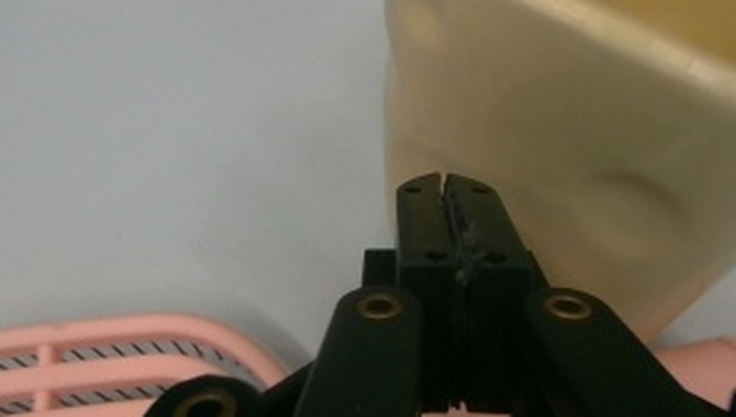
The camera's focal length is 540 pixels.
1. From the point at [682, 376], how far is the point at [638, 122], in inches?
2.2
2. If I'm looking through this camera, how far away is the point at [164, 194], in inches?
7.5
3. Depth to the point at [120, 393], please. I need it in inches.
5.0
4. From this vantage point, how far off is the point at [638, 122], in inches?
2.9
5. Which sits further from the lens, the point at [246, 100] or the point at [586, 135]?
point at [246, 100]
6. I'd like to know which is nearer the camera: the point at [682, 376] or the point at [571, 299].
point at [571, 299]
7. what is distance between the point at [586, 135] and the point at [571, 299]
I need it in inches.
1.0
